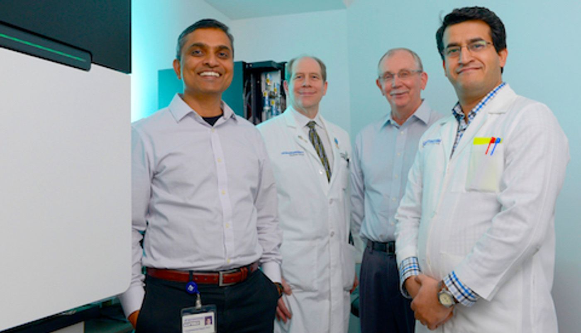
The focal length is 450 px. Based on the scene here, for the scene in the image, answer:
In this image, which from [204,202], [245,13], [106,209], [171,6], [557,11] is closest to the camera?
[106,209]

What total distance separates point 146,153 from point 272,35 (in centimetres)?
279

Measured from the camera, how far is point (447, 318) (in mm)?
1487

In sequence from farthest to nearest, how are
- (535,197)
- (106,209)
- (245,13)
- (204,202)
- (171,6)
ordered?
1. (245,13)
2. (171,6)
3. (204,202)
4. (535,197)
5. (106,209)

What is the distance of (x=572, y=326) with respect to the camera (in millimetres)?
2426

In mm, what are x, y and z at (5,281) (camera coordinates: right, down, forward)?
(-360, 145, 565)

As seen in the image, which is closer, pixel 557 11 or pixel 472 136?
pixel 472 136

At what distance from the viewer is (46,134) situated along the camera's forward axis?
0.62 meters

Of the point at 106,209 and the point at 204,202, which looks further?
the point at 204,202

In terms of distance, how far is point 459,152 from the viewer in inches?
62.0

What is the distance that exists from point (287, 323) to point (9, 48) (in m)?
1.93

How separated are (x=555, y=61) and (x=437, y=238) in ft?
5.71

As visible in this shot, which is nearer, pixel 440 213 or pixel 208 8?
pixel 440 213

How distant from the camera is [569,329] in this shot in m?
2.44

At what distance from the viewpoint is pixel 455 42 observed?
5.36ft

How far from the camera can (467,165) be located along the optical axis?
4.97 ft

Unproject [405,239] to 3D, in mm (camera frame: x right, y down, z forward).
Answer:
(445, 284, 1736)

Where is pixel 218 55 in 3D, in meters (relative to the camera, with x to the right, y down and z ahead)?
(-0.29, -0.44, 1.78)

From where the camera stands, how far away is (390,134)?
2516mm

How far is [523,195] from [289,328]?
135cm

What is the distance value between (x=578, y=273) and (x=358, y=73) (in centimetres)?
223

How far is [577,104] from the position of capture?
247 centimetres

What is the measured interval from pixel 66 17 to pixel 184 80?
1142mm
